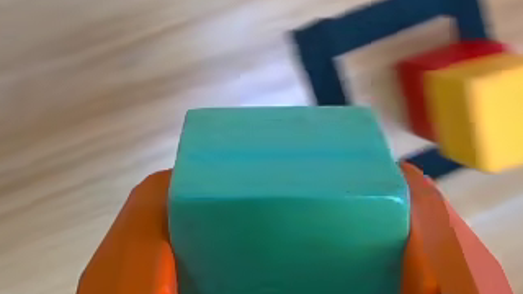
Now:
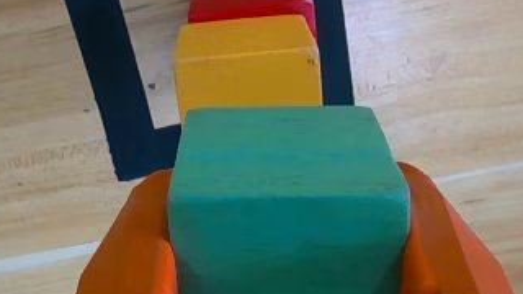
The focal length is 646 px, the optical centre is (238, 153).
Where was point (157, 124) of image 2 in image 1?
hidden
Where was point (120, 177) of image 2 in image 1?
hidden
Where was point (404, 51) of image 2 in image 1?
out of view
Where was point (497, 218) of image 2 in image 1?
out of view
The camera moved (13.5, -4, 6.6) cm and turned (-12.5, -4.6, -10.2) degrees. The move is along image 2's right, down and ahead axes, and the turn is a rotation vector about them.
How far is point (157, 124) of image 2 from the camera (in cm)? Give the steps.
Same point in image 1: hidden, so can't triangulate
Depth by eye ≈ 26.1 cm
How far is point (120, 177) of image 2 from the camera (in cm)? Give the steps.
Same point in image 1: hidden, so can't triangulate
Depth by eye ≈ 27.1 cm
